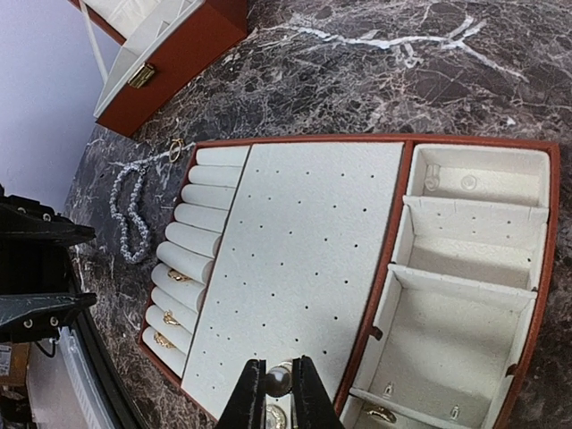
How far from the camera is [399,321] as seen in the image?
0.373 ft

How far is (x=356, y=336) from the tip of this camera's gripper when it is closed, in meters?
0.031

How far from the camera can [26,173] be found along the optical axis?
54.8 centimetres

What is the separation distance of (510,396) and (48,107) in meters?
0.834

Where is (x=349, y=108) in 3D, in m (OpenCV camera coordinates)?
(0.041, -0.061, 0.164)

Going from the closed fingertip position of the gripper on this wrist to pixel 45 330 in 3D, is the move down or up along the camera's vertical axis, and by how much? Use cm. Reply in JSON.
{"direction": "down", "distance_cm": 2.9}

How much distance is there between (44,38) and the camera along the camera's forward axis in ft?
1.590

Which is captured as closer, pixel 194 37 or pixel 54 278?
pixel 54 278

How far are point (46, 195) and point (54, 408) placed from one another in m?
0.482

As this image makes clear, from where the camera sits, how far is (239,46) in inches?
10.61

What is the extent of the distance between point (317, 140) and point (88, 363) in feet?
1.203

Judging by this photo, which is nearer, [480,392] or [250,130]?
[480,392]

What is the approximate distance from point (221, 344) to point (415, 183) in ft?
0.385

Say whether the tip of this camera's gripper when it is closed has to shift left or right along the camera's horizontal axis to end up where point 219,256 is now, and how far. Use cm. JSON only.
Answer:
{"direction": "left", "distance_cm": 3.2}

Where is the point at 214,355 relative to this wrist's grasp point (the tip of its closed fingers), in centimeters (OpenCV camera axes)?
(-3.2, 2.0, 5.0)

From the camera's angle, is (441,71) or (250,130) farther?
(250,130)

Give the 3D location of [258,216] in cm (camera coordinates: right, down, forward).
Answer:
(-0.9, 0.1, 15.3)

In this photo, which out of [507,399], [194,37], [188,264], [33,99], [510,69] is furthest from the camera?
[33,99]

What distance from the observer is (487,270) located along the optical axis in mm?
98

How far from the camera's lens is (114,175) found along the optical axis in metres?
0.385

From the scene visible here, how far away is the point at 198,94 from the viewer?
290 mm

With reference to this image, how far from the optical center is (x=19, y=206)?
0.164 metres

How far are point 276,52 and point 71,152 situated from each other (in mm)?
632

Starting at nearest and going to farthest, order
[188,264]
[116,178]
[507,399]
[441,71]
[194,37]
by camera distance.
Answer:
[507,399]
[441,71]
[188,264]
[194,37]
[116,178]

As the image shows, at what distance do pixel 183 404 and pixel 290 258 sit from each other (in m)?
0.142

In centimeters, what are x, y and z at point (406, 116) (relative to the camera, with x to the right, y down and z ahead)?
(6.5, -5.0, 14.1)

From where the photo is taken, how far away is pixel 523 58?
0.104 metres
